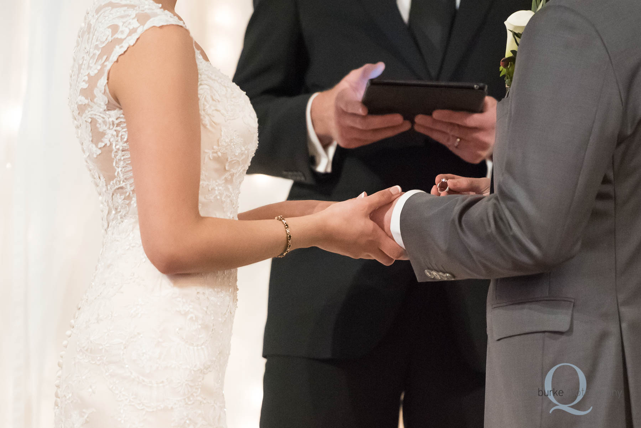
Query: Before I go further, how long is the black tablet? Give it in metres. Return JSON.
Result: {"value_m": 0.22}
Query: In the real world, how long is the gold chain bracelet? Give it in metres. Return JSON.
Result: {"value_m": 0.06}
Query: Need the shirt cuff @ [316, 145]'s length. Give it in metres. Return JSON.
Result: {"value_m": 0.15}
Query: From the camera's point of view, is the gold chain bracelet or the shirt cuff @ [316, 145] farther away? Return JSON.
Result: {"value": "shirt cuff"}
